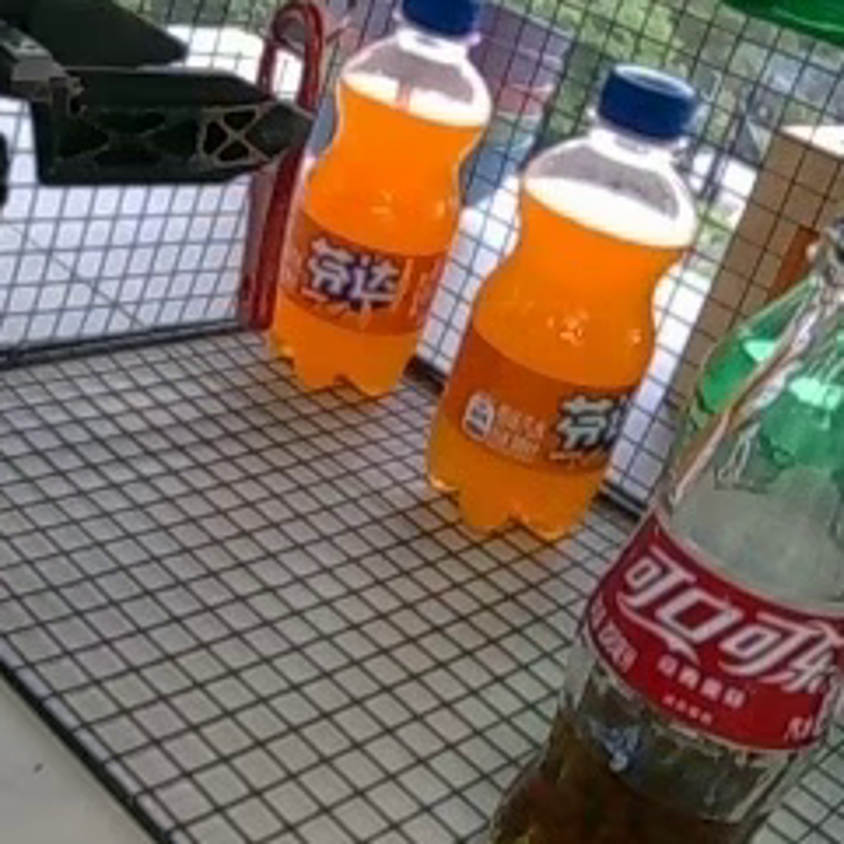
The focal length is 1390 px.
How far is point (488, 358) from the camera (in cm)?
45.0
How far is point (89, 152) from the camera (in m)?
0.334
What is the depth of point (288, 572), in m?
0.419
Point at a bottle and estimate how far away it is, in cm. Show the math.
Position in the image: (558, 348)
Endpoints: (493, 527), (656, 72)
Apparent size = sqrt((656 - 493)**2 + (527 - 72)**2) = 483 px
Real size ~ 15.7 cm
Distance = focal length * real size / apparent size = 1390 * 15.7 / 483 = 45.2 cm
